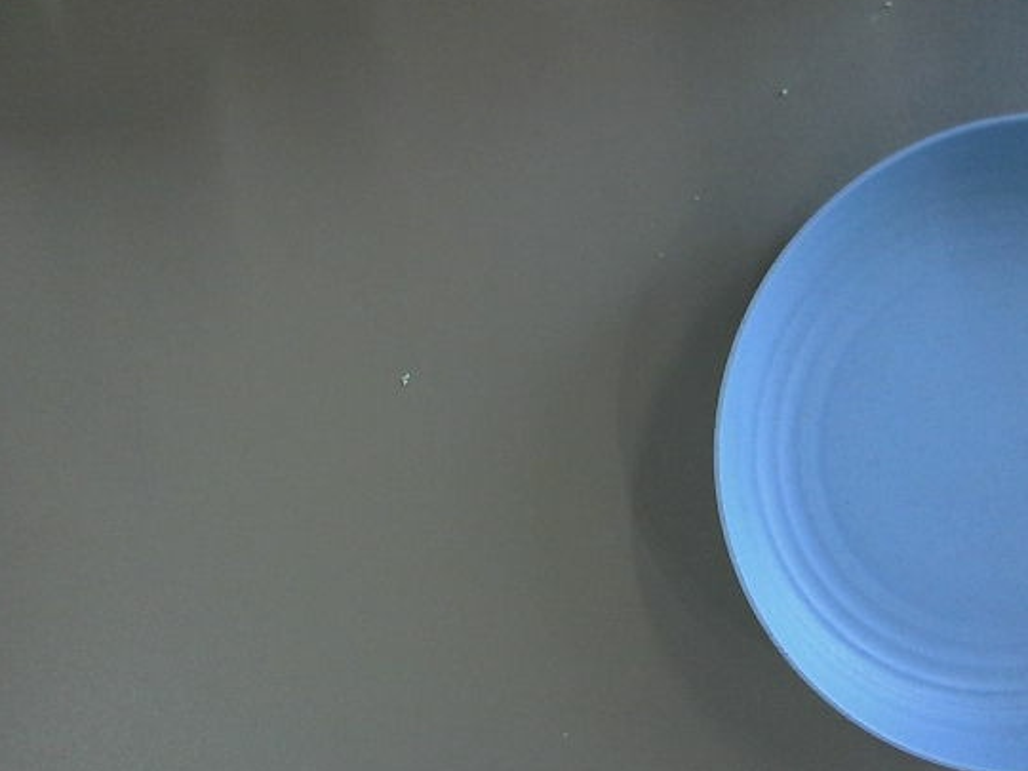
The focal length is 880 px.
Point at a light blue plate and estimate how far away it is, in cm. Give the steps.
Location: (897, 450)
Edge pixels: (896, 155), (896, 743)
Size in the image = 743 - 155 = 588 px
Real size ~ 20.0 cm
Distance from the camera = focal length * real size / size in the image = 880 * 20.0 / 588 = 29.9 cm
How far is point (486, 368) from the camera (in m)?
0.33
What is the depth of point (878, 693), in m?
0.30
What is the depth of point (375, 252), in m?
0.33
